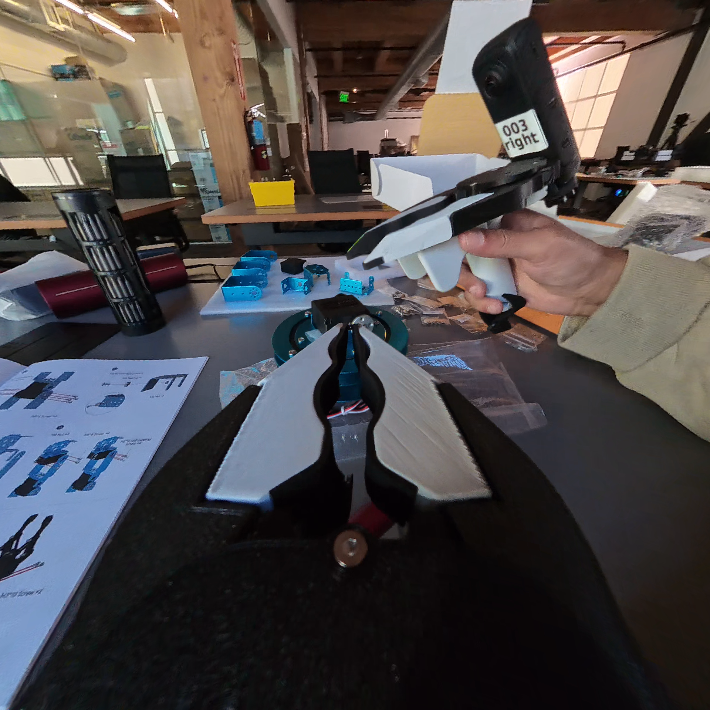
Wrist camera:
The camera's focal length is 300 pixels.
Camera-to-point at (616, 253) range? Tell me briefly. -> The camera is 23.9 cm from the point at (616, 253).
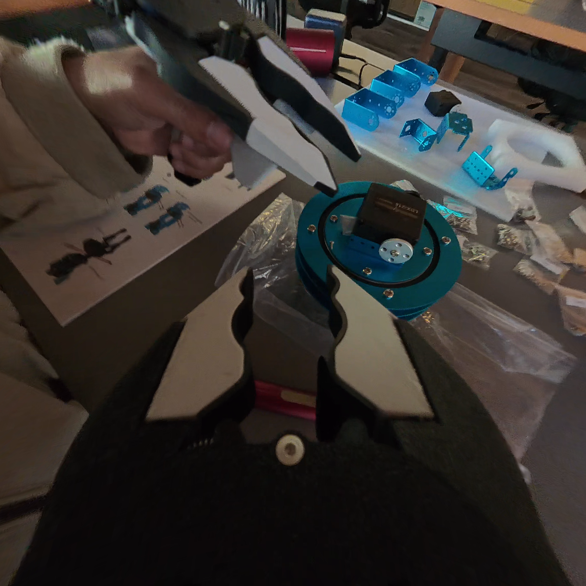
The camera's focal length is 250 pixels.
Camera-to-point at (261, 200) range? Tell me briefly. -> The camera is 29.8 cm from the point at (261, 200).
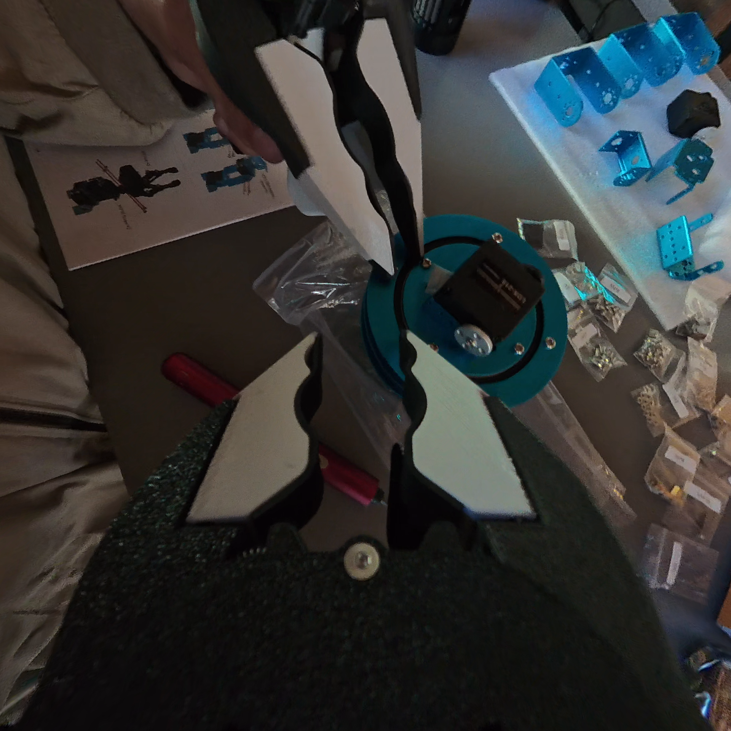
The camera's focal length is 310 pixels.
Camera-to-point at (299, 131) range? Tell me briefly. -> The camera is 12.4 cm from the point at (299, 131).
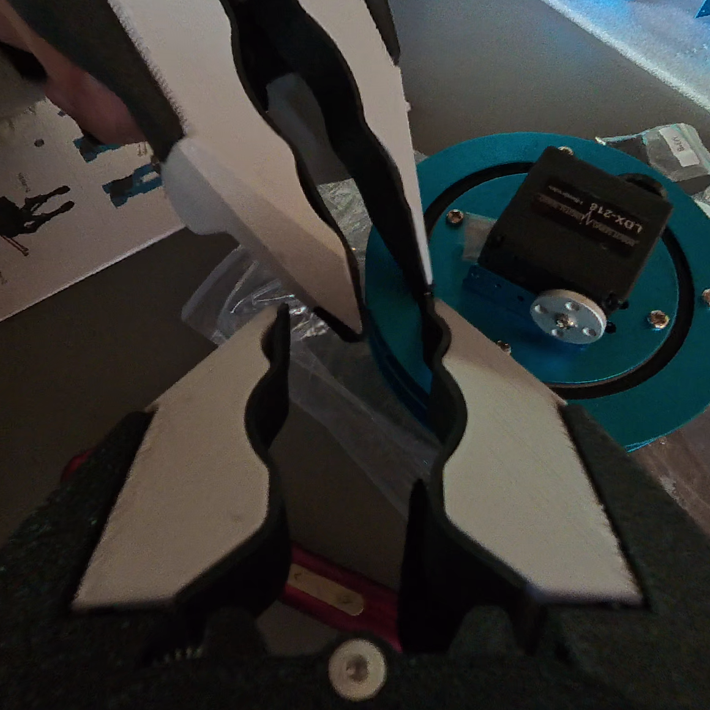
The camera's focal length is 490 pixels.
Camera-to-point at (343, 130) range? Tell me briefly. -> The camera is 14.0 cm from the point at (343, 130).
